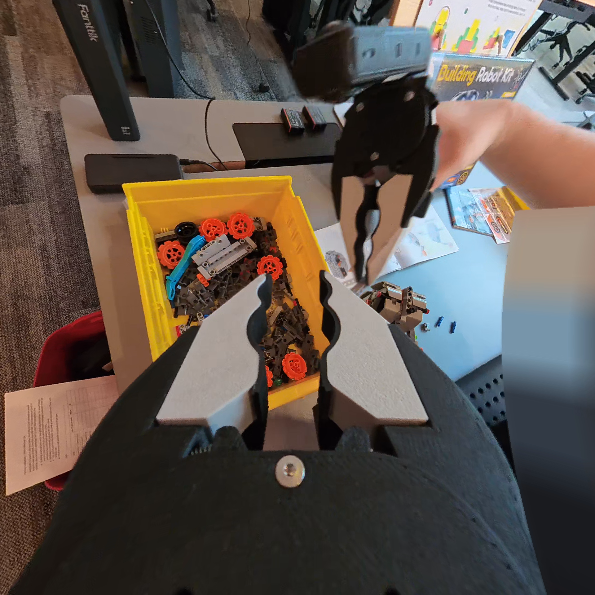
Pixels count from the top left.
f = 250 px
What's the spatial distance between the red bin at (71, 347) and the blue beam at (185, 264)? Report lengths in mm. Roughly 696 millimeters in a straight line.
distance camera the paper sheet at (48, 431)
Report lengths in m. Approximately 0.610 meters.
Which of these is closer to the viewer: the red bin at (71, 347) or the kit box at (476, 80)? the kit box
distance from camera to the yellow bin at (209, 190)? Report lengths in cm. Depth: 33.1 centimeters.
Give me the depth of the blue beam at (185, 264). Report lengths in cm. Close to 34.4 centimeters.
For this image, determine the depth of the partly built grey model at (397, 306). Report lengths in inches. About 12.8 inches from the camera.
